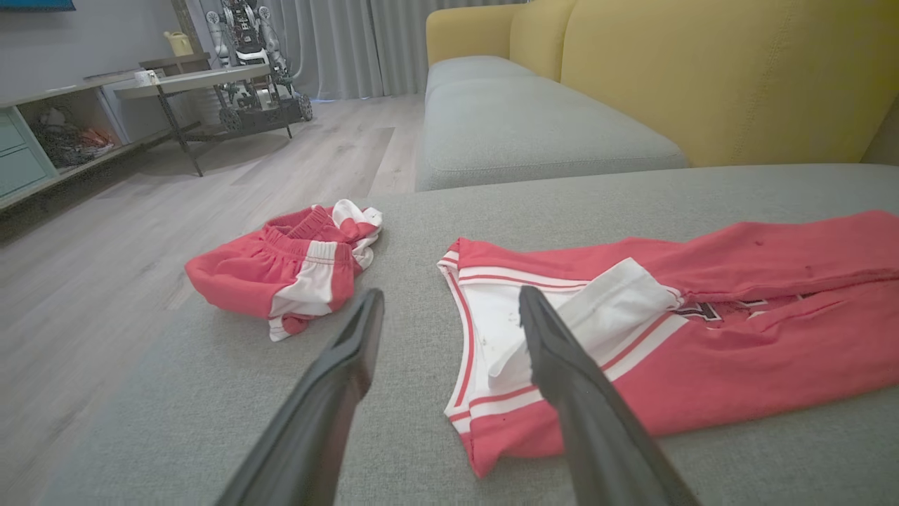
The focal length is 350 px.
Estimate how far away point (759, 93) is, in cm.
56.6
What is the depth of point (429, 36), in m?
2.531
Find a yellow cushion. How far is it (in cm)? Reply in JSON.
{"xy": [541, 18], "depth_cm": 166.4}
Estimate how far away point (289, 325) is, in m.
0.274
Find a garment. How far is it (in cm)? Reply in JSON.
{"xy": [276, 276], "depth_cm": 27.4}
